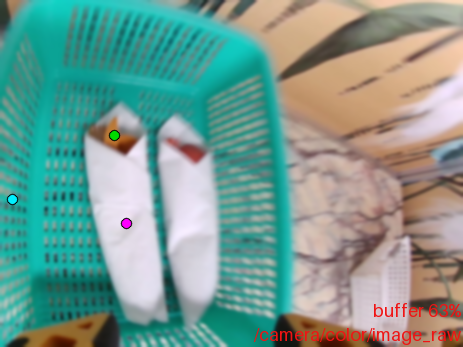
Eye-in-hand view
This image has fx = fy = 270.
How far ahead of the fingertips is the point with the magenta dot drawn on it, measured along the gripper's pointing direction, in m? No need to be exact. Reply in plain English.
Approx. 0.15 metres.
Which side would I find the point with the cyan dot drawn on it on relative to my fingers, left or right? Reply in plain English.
Left.
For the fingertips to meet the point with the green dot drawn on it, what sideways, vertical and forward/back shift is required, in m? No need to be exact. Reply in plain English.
Shift 0.07 metres left, 0.02 metres up and 0.19 metres forward.
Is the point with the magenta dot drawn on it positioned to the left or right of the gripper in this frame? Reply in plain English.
I'm going with left.
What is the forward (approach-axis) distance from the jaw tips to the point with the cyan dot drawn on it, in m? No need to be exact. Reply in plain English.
0.10 metres in the pointing direction.
